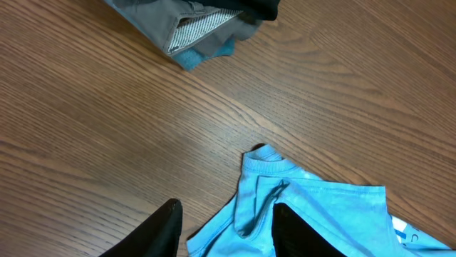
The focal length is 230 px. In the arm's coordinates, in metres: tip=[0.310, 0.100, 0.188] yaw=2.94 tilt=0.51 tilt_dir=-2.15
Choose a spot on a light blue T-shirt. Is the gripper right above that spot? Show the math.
Light blue T-shirt: pixel (340, 208)
Where the gripper would land: (196, 157)
Gap right in the image ≈ 0.202 m
Gap up in the image ≈ -0.072 m
Image right, in the arm's axes = (cos(yaw), sin(yaw)) = (cos(2.94), sin(2.94)) = (-0.980, 0.200)
Image up, in the arm's axes = (-sin(yaw), cos(yaw)) = (-0.200, -0.980)
Move = gap right · image right + gap up · image up = 0.202 · (-0.980, 0.200) + (-0.072) · (-0.200, -0.980) = (-0.184, 0.111) m
Goal = tip + move = (0.310, 0.100) + (-0.184, 0.111) = (0.126, 0.211) m
Length of the move = √((-0.184)² + 0.111²) = 0.215 m
Lined up (within 0.02 m)? 0.215 ≥ 0.02, so no
